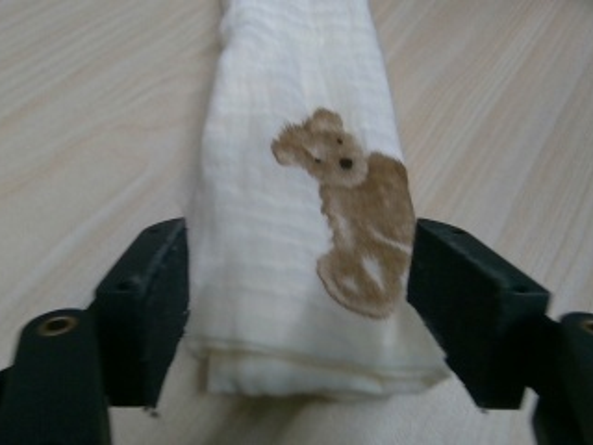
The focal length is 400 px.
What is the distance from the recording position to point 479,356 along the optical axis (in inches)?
3.01

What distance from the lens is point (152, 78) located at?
0.572 ft

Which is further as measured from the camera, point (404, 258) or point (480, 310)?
point (404, 258)

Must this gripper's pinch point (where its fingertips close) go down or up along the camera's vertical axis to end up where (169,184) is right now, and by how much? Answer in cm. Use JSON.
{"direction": "up", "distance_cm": 2.2}

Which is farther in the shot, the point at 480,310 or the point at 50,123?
the point at 50,123

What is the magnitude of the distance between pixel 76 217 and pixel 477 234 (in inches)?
5.97

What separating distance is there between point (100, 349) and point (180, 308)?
0.025 metres

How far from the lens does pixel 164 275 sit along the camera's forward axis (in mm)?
77

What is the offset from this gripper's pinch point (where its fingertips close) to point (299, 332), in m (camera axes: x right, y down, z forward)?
(0.000, 0.027, 0.011)

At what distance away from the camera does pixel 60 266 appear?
0.428 ft

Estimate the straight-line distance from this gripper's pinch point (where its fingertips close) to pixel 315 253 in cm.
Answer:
2.1

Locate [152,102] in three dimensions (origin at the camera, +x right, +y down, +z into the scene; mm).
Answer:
(-62, -51, 168)

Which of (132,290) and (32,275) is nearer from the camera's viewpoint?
(132,290)

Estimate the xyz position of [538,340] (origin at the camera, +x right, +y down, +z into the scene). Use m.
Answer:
(0.041, 0.020, 0.071)

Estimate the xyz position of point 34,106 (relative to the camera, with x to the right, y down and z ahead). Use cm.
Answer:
(-10.9, -4.8, 15.8)

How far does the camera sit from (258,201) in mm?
139

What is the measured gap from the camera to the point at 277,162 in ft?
0.482

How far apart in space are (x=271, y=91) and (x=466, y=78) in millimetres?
104

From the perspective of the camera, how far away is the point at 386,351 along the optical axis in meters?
0.128

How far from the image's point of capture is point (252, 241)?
133mm

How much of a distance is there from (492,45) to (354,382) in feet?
0.629

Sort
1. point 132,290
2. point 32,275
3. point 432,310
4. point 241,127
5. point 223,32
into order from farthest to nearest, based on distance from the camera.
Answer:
point 223,32, point 241,127, point 32,275, point 432,310, point 132,290

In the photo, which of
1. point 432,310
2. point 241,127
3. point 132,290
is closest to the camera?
point 132,290

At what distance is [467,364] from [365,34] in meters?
0.161

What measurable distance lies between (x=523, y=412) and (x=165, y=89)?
17.9 centimetres

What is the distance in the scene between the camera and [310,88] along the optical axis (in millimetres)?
169

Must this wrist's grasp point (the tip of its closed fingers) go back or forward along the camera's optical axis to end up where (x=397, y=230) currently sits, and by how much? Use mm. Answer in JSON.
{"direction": "forward", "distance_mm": 26}
